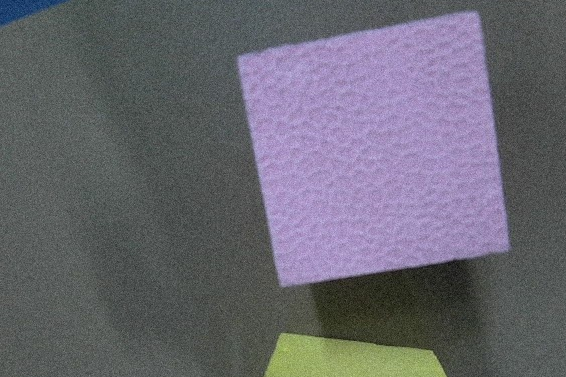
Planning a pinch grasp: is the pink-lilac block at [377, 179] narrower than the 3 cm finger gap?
No.

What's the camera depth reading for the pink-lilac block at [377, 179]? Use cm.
12.0

